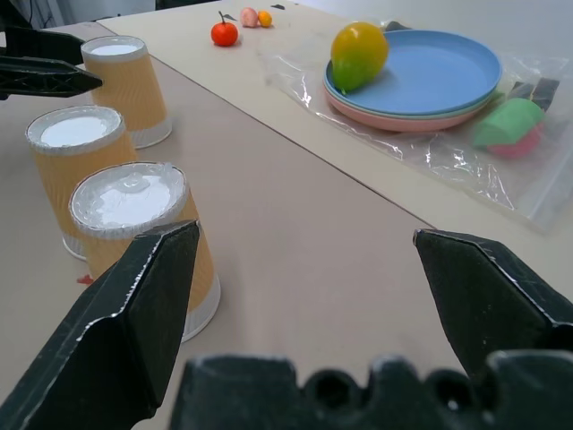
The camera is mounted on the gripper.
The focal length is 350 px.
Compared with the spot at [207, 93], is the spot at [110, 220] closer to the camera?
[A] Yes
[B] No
[A]
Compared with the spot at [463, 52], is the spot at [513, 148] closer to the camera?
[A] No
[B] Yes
[B]
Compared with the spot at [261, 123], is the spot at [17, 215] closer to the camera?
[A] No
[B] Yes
[B]
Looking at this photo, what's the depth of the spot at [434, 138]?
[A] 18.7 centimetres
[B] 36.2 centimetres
[B]
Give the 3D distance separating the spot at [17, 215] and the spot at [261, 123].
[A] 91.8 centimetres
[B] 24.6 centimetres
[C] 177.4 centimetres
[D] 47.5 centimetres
[B]
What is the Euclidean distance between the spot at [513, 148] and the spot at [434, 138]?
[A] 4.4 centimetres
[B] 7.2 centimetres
[B]
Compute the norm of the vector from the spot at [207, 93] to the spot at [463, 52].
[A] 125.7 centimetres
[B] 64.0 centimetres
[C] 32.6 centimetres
[C]
